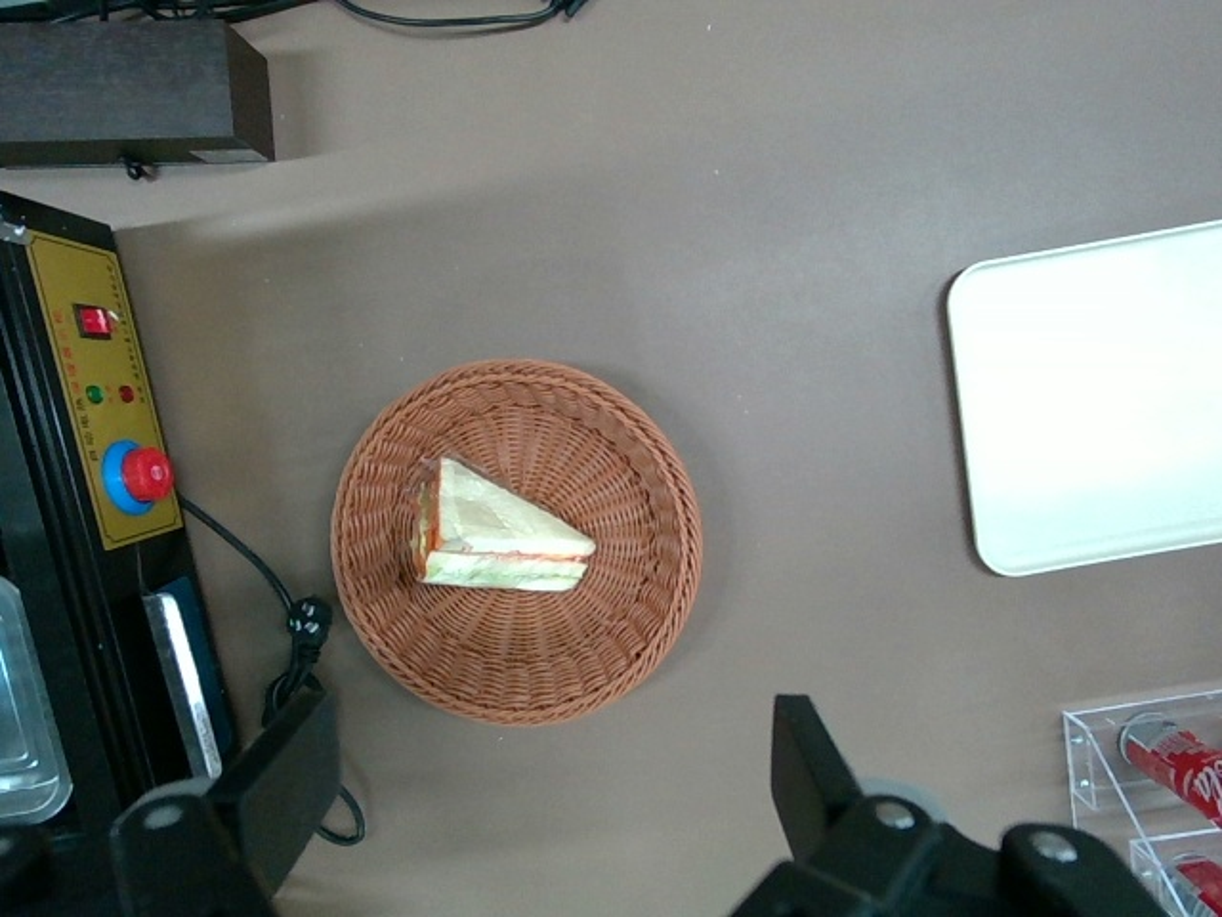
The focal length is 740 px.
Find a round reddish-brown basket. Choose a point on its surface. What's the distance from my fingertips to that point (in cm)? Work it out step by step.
Where the fingertips would meet: pixel (561, 705), depth ≈ 16.3 cm
Round reddish-brown basket: pixel (631, 480), depth ≈ 61.0 cm
Ahead = object depth - fingertip depth = 61.0 - 16.3 = 44.7 cm
Right of the fingertips ≈ 2.4 cm
Down from the fingertips ≈ -4.3 cm
Straight-line distance = sqrt(ahead^2 + right^2 + down^2) = sqrt(44.7^2 + 2.4^2 + (-4.3)^2) = 45.0 cm
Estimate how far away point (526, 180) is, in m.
0.60
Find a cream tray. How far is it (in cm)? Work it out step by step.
Position in the image: (1108, 402)
Opposite edges: (1079, 245), (1120, 559)
Size in pixels = sqrt((1120 - 1079)^2 + (559 - 245)^2) = 317 px
True size ≈ 26.7 cm
Distance from the camera = focal length * true size / size in pixels = 740 * 26.7 / 317 = 62.3 cm
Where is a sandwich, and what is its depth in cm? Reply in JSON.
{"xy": [493, 533], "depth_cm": 53.1}
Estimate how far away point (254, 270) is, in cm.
61.3
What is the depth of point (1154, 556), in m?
0.63
